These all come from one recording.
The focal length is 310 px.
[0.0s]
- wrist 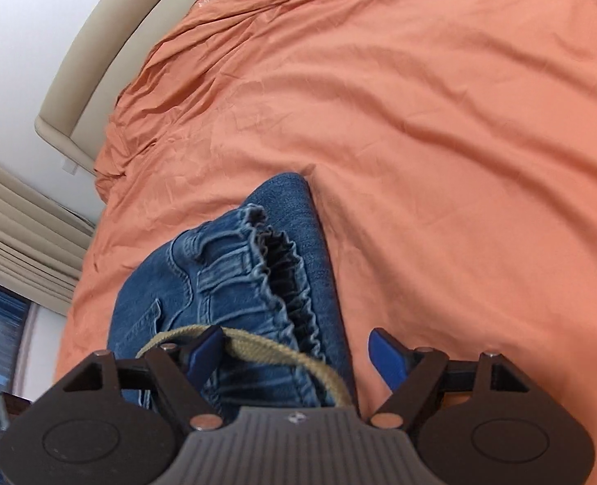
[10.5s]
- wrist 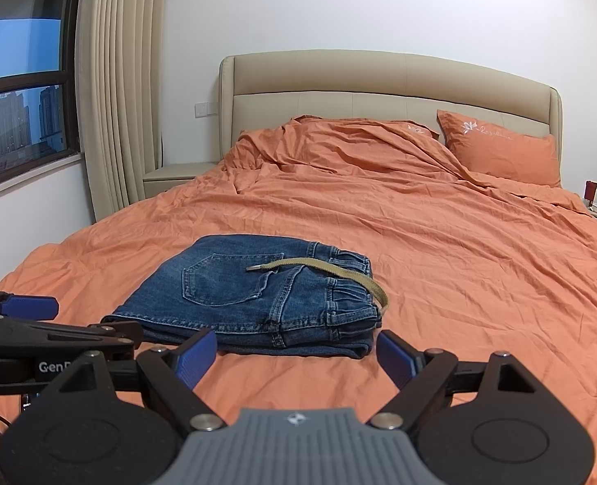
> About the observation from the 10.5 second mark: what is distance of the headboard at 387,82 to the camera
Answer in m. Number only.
1.361
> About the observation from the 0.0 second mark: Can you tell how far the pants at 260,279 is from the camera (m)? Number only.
0.146
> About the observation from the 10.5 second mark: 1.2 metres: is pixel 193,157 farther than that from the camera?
Yes
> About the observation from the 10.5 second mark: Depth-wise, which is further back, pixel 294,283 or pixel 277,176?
pixel 277,176
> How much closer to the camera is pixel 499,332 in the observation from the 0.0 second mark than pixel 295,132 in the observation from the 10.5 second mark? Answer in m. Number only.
1.184
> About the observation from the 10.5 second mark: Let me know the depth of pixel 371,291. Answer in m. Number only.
0.380
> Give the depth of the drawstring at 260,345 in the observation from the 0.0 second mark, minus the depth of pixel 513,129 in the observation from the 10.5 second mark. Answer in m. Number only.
-1.139
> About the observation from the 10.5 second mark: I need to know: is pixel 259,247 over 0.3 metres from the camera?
Yes
